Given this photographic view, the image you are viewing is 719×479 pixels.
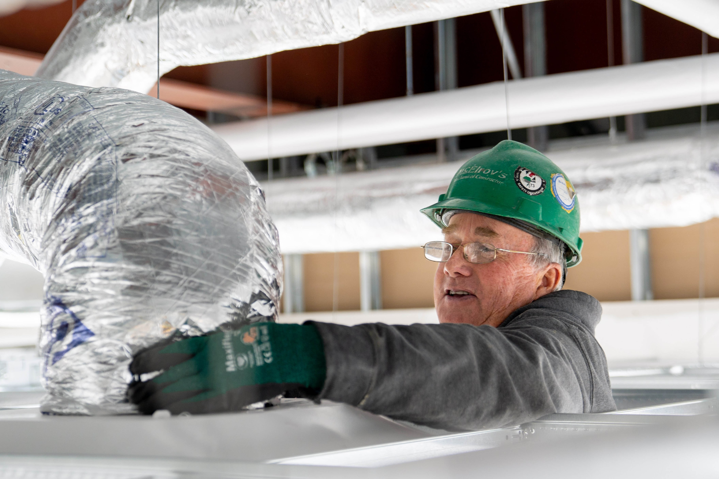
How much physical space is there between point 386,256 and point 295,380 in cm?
505

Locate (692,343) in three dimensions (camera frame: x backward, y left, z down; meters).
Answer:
(-4.34, -2.10, 0.66)

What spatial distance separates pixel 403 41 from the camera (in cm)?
492

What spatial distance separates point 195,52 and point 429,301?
370cm

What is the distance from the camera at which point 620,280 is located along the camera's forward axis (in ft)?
15.8

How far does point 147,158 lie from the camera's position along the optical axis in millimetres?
921

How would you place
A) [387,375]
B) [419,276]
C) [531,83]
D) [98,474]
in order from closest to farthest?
[98,474] < [387,375] < [531,83] < [419,276]

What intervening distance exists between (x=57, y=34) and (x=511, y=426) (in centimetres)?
315

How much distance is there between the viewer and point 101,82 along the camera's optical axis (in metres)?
2.30

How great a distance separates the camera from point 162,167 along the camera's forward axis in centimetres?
91

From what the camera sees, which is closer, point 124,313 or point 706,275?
point 124,313

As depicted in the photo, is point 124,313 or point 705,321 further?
point 705,321

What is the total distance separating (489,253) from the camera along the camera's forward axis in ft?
5.06

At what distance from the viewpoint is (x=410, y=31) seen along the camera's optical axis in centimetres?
496

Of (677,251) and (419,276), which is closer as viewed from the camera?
(677,251)

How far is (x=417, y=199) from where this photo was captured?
3684mm

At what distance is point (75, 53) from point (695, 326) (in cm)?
385

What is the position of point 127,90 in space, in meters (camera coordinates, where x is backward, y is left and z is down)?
(-1.11, 0.37, -0.24)

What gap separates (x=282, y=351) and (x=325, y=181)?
3.27 m

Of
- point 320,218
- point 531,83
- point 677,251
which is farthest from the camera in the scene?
point 677,251

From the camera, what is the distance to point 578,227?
160cm

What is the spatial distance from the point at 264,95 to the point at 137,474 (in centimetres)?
383

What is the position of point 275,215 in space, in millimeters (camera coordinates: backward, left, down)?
(-4102, 501, -143)
